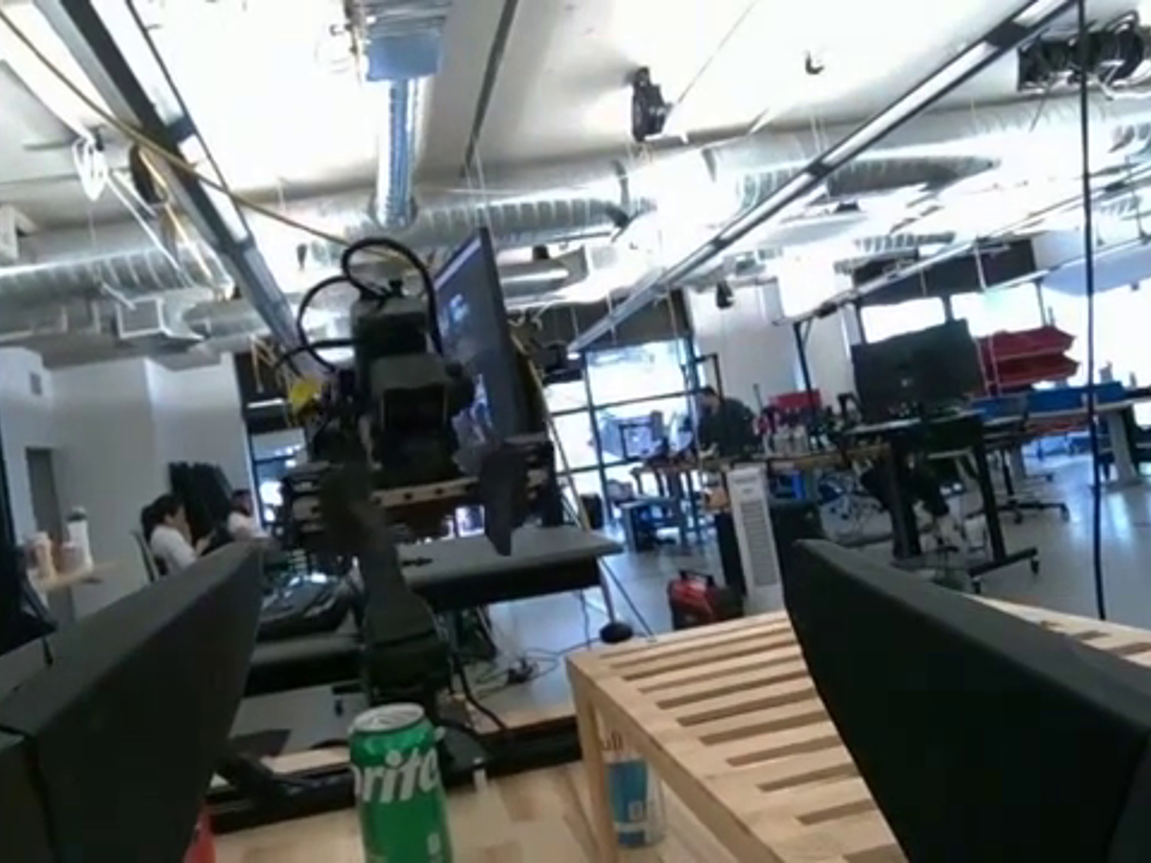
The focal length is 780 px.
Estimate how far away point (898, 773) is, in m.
0.084
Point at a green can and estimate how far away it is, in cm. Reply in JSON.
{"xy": [394, 753], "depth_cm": 55.6}
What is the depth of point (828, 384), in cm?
542.6
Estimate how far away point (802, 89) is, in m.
4.237
